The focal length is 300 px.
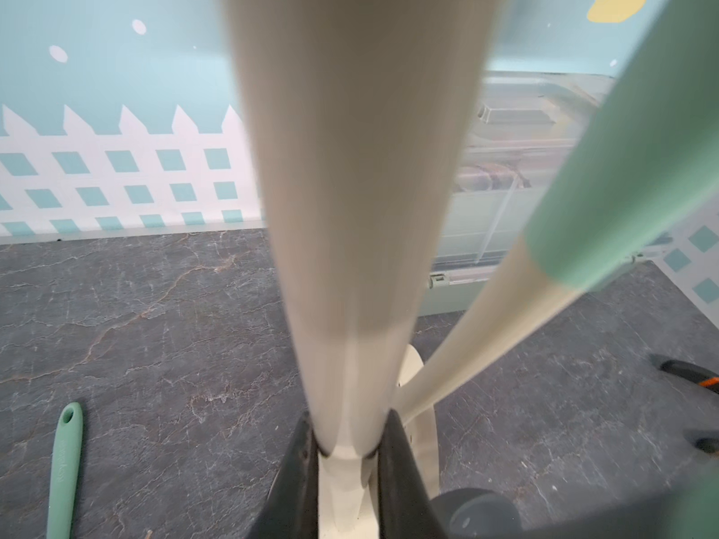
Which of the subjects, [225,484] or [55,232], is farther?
[55,232]

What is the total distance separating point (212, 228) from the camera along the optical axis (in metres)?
0.458

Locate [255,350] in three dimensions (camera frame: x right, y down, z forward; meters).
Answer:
(-0.121, 0.088, 0.349)

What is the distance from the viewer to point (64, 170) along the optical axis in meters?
0.378

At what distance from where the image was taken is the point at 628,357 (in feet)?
1.329

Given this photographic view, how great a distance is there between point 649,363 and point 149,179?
2.319 ft

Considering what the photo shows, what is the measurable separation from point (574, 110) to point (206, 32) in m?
0.396

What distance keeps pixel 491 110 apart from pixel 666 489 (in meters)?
0.395

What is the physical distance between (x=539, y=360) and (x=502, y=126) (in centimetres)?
26.9

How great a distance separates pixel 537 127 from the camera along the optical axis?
0.288m

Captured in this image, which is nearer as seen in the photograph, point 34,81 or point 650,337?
point 34,81

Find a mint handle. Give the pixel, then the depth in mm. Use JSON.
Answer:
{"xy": [65, 466], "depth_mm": 256}

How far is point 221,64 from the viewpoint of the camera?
336mm

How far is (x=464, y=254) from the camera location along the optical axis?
0.297 meters

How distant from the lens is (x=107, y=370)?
0.316 meters

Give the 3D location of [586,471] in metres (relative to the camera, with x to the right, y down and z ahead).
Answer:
(0.229, 0.191, 0.318)

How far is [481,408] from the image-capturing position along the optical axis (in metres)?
0.343

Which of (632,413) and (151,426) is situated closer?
(151,426)
